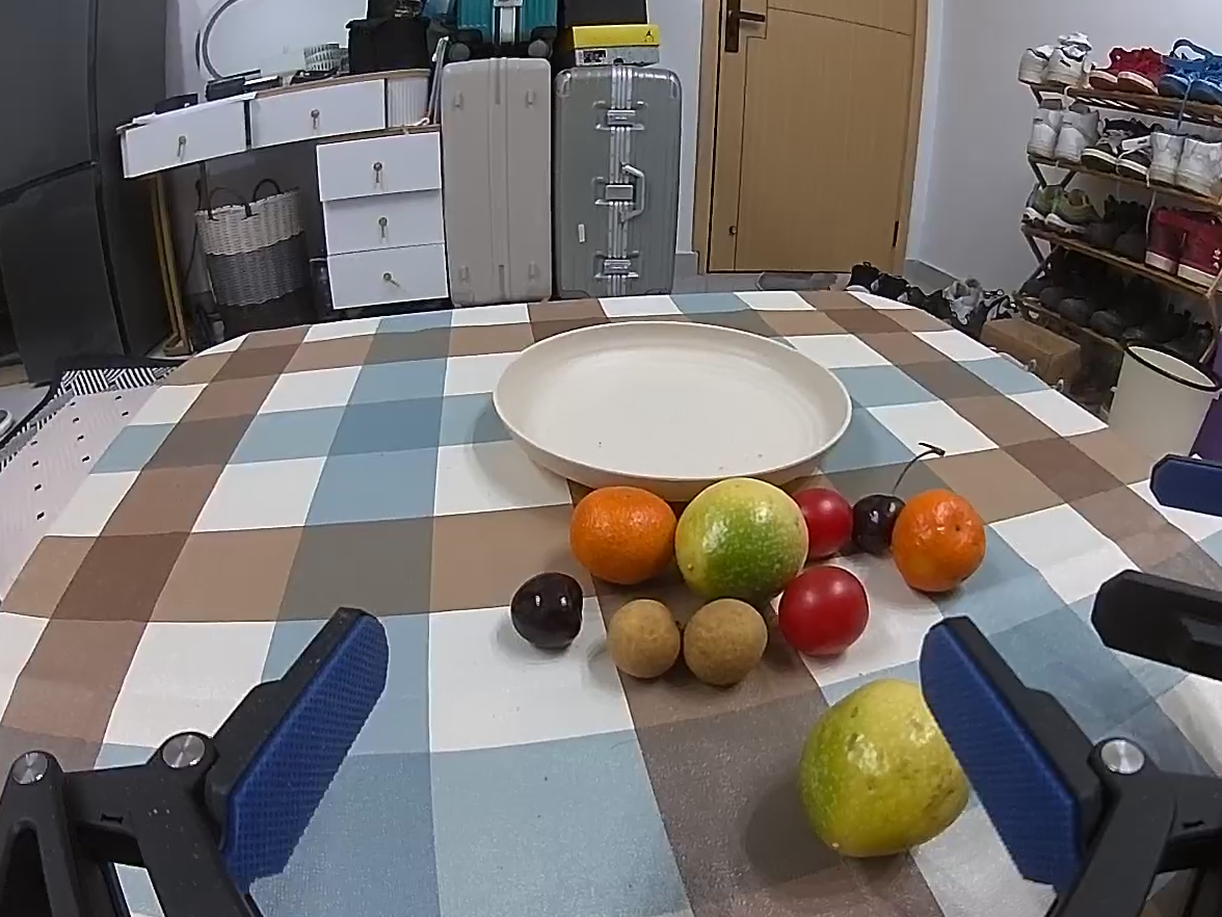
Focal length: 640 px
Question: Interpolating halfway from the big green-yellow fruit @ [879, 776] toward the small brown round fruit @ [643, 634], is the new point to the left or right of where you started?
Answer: Left.

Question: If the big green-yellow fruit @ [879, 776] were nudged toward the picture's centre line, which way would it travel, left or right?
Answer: Left.

